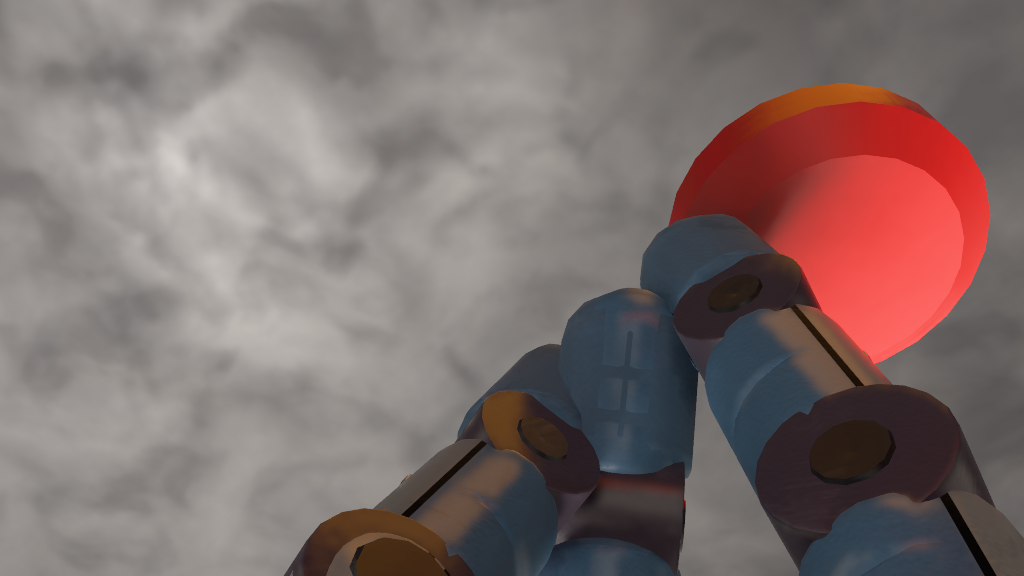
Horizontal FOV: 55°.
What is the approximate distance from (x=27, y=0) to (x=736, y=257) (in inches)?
8.50

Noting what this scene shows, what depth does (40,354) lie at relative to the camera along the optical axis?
12.19 inches

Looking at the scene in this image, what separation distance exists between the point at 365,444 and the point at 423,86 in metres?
0.128

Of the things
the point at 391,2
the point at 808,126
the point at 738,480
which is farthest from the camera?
the point at 738,480

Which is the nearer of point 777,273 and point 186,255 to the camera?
point 777,273

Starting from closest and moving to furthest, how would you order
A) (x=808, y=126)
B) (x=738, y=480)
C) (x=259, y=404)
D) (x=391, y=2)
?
(x=808, y=126)
(x=391, y=2)
(x=259, y=404)
(x=738, y=480)

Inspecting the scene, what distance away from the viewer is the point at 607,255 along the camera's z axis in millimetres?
297

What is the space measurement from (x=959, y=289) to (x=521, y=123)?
147 mm

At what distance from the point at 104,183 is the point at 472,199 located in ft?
0.347

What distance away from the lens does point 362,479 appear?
339 mm

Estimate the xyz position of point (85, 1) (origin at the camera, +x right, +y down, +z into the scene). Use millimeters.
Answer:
(-111, -75, 254)

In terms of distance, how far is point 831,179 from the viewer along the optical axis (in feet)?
0.455

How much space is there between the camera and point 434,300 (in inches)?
11.93

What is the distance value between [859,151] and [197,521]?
0.284m

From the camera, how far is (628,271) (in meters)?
0.300

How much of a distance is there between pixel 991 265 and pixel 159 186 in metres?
0.252

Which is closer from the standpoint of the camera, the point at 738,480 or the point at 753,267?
the point at 753,267

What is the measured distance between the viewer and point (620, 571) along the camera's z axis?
10.9 cm

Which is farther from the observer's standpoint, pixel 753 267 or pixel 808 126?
pixel 808 126

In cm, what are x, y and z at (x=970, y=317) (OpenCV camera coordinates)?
(14.7, 0.9, 31.1)

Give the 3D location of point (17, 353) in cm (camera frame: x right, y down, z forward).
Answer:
(-15.7, 2.1, 30.9)

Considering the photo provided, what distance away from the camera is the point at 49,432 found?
32.5 cm

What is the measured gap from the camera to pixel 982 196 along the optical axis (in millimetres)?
145
